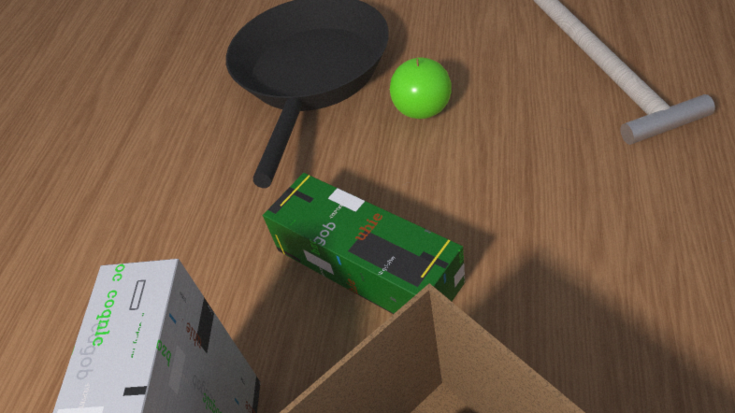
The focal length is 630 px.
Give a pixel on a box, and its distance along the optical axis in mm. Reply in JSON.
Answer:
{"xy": [362, 245], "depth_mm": 639}

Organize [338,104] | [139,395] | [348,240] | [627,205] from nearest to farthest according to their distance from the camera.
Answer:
[139,395] → [348,240] → [627,205] → [338,104]

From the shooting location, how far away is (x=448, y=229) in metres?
0.721

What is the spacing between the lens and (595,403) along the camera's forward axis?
0.570 meters

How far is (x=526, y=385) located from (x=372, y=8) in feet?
2.196

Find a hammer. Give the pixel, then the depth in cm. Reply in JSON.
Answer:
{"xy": [626, 78], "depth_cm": 80.2}

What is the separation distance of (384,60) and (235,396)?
0.559 m

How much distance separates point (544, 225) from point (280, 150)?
32.0cm

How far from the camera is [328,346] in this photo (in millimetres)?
649

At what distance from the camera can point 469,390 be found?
54.7 cm

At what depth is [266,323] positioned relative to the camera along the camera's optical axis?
67.7cm

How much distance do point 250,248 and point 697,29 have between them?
2.236 feet

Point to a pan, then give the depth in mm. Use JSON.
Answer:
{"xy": [305, 61], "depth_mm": 958}

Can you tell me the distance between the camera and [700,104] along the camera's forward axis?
2.468 feet

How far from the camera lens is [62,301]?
739 mm

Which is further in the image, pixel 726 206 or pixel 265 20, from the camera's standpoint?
pixel 265 20

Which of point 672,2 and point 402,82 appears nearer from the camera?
point 402,82

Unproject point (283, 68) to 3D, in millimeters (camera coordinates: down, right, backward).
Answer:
(-207, -126, -954)

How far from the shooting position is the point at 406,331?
0.487m

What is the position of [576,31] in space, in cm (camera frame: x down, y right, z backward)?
(-24.5, 29.2, -87.9)
